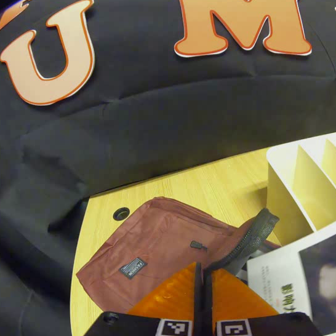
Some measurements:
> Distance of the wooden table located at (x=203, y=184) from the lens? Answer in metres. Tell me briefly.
The wooden table located at (x=203, y=184) sits about 0.585m away.
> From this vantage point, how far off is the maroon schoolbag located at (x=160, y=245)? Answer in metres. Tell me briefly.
I'd estimate 0.349m.
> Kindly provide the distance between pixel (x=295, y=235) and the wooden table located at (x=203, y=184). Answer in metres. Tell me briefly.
That's roughly 0.337m.
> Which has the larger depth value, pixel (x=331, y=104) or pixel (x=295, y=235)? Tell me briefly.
Pixel (x=331, y=104), it's more distant.
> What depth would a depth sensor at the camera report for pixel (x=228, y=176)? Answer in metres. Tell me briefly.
0.585m.
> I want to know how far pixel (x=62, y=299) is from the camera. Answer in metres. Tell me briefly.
It's 0.454m away.
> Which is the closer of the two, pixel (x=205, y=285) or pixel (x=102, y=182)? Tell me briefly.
Looks like pixel (x=205, y=285).
